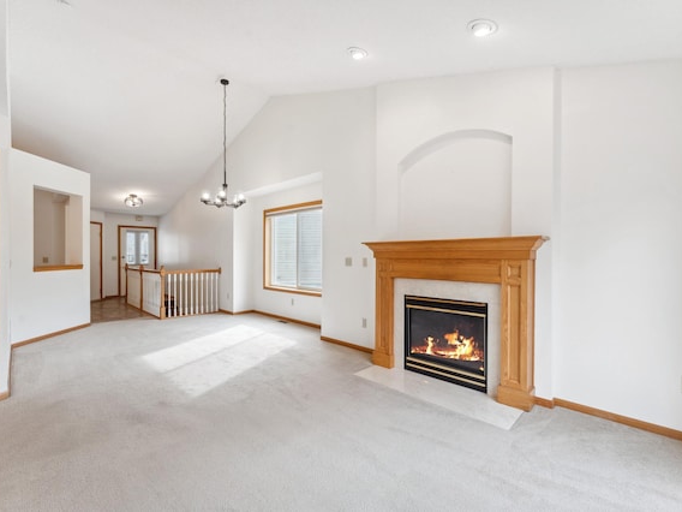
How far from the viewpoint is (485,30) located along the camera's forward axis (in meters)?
2.52

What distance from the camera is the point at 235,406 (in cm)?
283

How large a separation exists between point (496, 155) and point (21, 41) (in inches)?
208

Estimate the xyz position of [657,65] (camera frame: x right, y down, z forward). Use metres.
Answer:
(2.28, -1.37, 2.52)

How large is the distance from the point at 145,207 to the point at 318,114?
21.3 ft

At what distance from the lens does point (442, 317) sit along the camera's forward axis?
3498mm

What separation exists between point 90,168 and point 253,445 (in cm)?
674

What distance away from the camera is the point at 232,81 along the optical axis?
5116mm

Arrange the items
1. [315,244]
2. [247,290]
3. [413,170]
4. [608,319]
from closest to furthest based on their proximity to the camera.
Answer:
[608,319], [413,170], [315,244], [247,290]

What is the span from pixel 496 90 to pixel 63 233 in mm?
8518

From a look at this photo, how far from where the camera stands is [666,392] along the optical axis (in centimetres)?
247

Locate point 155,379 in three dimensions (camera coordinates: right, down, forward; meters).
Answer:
(-1.83, 1.21, 3.44)

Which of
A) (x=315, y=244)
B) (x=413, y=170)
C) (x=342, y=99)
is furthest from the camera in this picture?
(x=315, y=244)

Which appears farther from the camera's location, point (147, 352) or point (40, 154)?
point (40, 154)

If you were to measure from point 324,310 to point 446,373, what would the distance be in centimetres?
202

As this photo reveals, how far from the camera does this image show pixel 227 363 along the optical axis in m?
3.90

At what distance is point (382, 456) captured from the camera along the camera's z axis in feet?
7.12

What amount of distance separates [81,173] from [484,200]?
6.09 metres

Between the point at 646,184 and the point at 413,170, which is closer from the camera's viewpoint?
the point at 646,184

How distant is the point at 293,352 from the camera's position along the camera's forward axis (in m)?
4.35

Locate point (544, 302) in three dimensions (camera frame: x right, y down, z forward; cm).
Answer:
(168, 38, 290)

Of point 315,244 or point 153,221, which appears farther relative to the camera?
point 153,221

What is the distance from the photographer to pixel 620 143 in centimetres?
264
